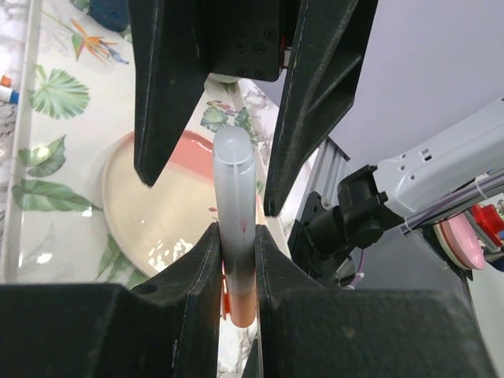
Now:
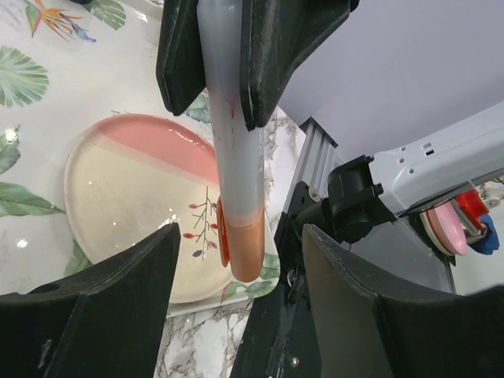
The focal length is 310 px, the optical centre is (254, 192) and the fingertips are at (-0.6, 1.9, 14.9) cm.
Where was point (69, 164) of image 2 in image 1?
[106, 169]
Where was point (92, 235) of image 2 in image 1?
[125, 230]
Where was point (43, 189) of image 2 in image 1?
[84, 189]
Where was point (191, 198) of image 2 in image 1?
[211, 202]
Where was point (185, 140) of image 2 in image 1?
[205, 150]
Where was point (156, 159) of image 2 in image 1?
[180, 166]
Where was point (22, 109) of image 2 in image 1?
[67, 121]
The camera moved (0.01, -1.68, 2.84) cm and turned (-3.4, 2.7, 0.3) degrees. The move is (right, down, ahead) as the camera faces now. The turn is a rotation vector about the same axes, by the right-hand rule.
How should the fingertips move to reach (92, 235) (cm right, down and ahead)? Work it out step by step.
Same point in image 1: (125, 230)
Lens distortion: small
Without the rotation = (125, 230) rotated by (3.4, -2.7, -0.3) degrees = (108, 213)
Shift in y = 213 - 235 = -22 px
Pixels from centre = 213 - 192 = 21 px
Depth = (focal length * move down - pixels from centre * move ahead) / shift = (310 * (-1.68) - 21 * 2.84) / (-22) = (-520.8 - 59.64) / (-22) = -580.44 / (-22) = 26.4 cm
Right of the camera = (x - centre x) * depth / focal length = (92 - 254) * 26.4 / 310 = -13.8 cm
Down from the camera = (y - centre y) * depth / focal length = (235 - 192) * 26.4 / 310 = 3.7 cm
From the fingertips = (right, down, depth) - fingertips = (-13.8, 3.7, 26.4) - (-0.6, 1.9, 14.9) = (-13.2, 1.8, 11.5) cm
Would the fingertips close on that exact spot? no
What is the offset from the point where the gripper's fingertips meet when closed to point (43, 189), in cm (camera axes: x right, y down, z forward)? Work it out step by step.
Same point in image 1: (84, 189)
Lens distortion: small
Without the rotation = (84, 189) rotated by (3.4, -2.7, -0.3) degrees = (64, 171)
Shift in x = 64 - 43 = 21 px
Pixels from centre = 64 - 254 = -190 px
Depth = (focal length * move right - pixels from centre * move ahead) / shift = (310 * 0.01 - (-190) * 2.84) / 21 = (3.1 - (-539.6)) / 21 = 542.7 / 21 = 25.8 cm
Right of the camera ≈ -17.8 cm
Down from the camera ≈ -0.3 cm
From the fingertips = (right, down, depth) - fingertips = (-17.8, -0.3, 25.8) - (-0.6, 1.9, 14.9) = (-17.2, -2.2, 10.9) cm
Would the fingertips close on that exact spot? no
